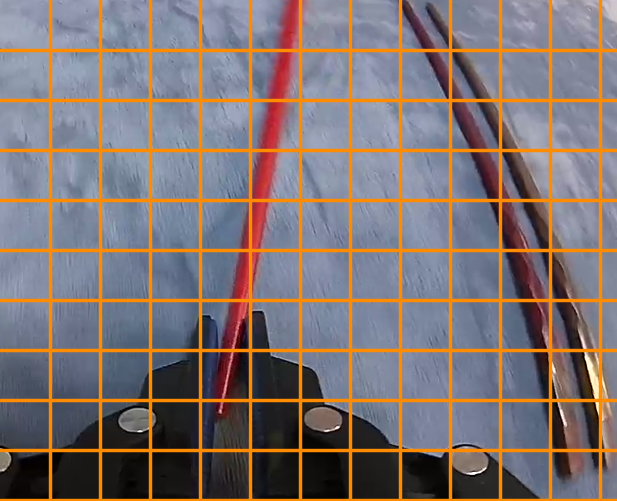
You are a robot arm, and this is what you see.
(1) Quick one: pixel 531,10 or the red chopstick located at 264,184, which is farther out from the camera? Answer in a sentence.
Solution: As for the red chopstick located at 264,184 and pixel 531,10, the farther away is pixel 531,10.
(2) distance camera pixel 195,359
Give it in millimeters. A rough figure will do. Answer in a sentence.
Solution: Looking through the camera, pixel 195,359 is about 101 millimeters away.
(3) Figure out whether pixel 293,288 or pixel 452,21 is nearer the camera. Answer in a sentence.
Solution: Of pixel 452,21 and pixel 293,288, the one in front from the camera's view is pixel 293,288.
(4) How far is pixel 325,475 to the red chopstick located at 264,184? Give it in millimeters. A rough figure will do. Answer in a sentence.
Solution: The direct distance between pixel 325,475 and the red chopstick located at 264,184 works out to 103 millimeters.
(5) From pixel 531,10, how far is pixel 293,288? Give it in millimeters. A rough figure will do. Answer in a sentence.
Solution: The distance of pixel 531,10 from pixel 293,288 is about 264 millimeters.
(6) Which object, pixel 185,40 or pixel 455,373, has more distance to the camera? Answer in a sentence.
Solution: Of the two, pixel 185,40 and pixel 455,373, the farther is pixel 185,40.
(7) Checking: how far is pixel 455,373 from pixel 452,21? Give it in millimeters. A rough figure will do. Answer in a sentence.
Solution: In the real scene, pixel 455,373 and pixel 452,21 are separated by 190 millimeters, point to point.
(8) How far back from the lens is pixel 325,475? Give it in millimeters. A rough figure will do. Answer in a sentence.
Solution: The distance from the camera to pixel 325,475 is 75 millimeters.
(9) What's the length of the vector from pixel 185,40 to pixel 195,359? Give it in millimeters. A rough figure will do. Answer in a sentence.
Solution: A string stretched from pixel 185,40 to pixel 195,359 would measure 145 millimeters.
